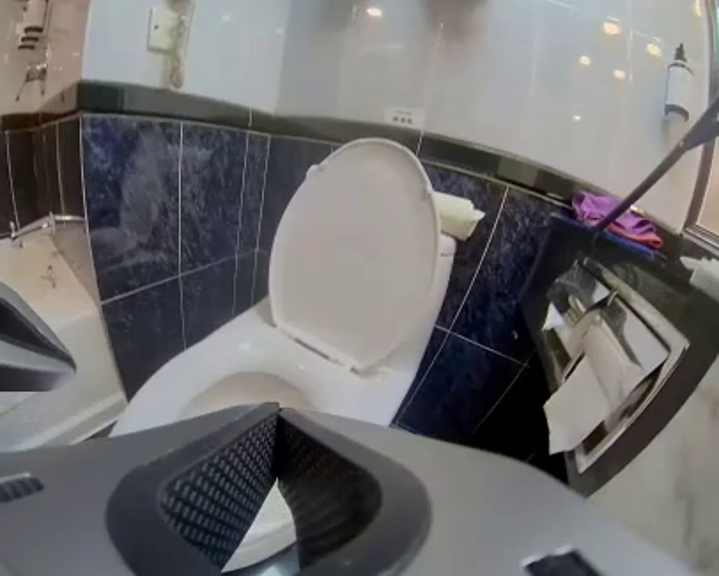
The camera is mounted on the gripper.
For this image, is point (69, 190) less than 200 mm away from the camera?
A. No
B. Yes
A.
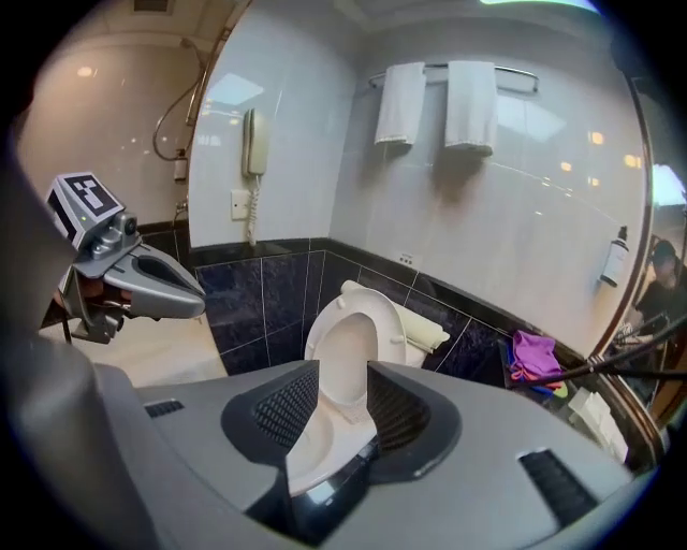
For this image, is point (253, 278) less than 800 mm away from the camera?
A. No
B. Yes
B.
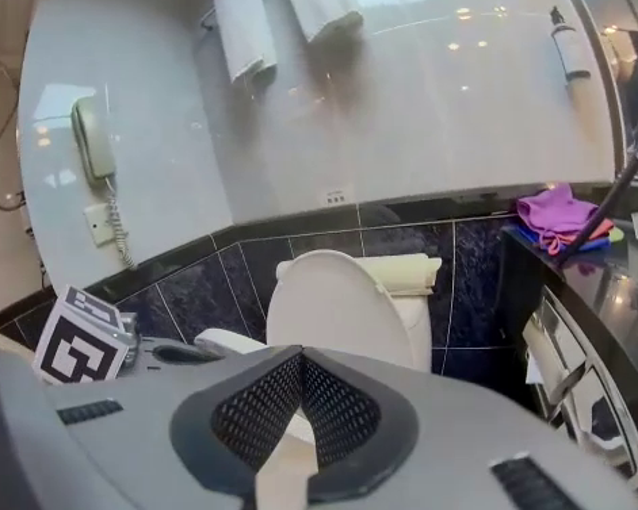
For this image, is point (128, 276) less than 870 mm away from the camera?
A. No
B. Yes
B.
